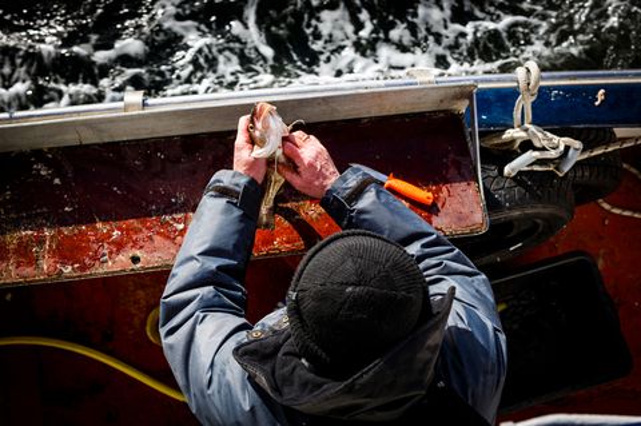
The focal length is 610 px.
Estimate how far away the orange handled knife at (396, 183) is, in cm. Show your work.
Edge pixels: (351, 165), (433, 202)
Real size parallel to the image plane ~ 33.1 cm
Size in the image = sqrt((433 - 351)**2 + (202 - 165)**2) = 90 px
Distance from the camera = focal length * real size / size in the image = 610 * 33.1 / 90 = 224.3 cm
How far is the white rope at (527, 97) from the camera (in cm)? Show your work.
Edge pixels: (528, 60), (525, 124)
Real size parallel to the image plane ~ 24.0 cm
Size in the image = sqrt((528 - 525)**2 + (124 - 60)**2) = 64 px
Distance from the camera = focal length * real size / size in the image = 610 * 24.0 / 64 = 228.8 cm
